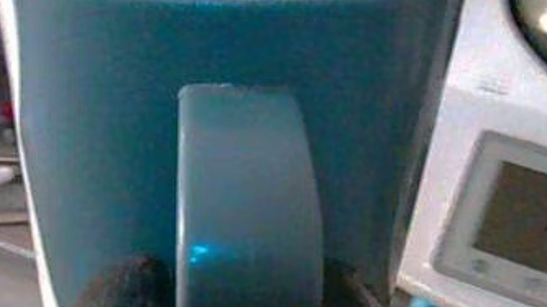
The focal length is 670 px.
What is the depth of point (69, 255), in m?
0.113
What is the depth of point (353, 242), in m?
0.108
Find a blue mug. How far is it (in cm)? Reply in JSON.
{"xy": [227, 76], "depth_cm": 8.6}
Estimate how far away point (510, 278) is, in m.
0.313
